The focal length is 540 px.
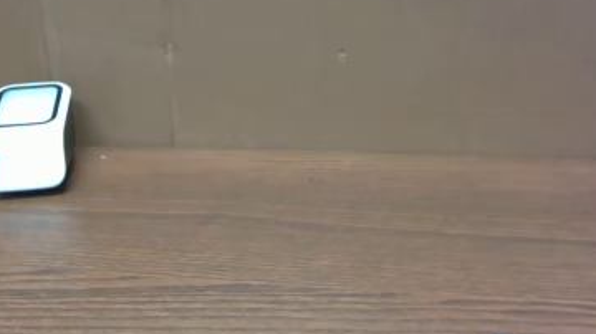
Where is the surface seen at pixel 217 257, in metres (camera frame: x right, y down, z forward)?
(-0.067, 0.074, 0.439)

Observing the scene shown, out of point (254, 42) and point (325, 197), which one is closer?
point (325, 197)

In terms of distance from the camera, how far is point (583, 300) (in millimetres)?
412

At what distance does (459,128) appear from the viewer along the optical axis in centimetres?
62.5

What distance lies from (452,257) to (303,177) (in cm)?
18.2

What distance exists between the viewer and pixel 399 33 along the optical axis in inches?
22.96

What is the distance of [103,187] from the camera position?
546mm

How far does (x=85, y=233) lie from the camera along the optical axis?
0.462 metres

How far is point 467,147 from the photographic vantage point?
25.03 inches

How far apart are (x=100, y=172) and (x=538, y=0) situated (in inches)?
19.10

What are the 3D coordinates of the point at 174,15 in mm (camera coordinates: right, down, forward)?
(-137, -168, 580)

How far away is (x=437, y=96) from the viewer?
61.1cm

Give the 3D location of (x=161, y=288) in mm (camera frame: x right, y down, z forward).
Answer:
(-105, 93, 400)

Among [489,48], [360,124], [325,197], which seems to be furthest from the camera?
[360,124]

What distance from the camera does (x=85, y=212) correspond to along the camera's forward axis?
1.634ft

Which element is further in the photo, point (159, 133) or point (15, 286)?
point (159, 133)

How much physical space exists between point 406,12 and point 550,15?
13.8 centimetres

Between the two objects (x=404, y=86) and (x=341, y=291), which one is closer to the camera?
(x=341, y=291)

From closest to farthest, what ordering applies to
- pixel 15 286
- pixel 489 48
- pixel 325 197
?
pixel 15 286 → pixel 325 197 → pixel 489 48

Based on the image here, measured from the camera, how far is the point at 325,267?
434mm

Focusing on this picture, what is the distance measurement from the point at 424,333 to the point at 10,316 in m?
0.289

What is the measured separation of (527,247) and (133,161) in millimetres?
405

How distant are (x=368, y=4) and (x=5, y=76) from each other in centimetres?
43.6
